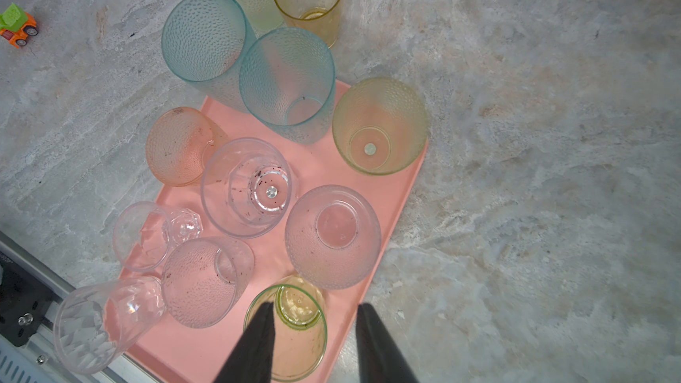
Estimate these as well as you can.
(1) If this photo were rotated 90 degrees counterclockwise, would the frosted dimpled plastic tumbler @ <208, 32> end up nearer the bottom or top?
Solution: bottom
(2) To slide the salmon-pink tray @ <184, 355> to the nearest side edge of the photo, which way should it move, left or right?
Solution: left
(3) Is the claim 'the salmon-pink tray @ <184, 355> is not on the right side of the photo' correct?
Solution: yes
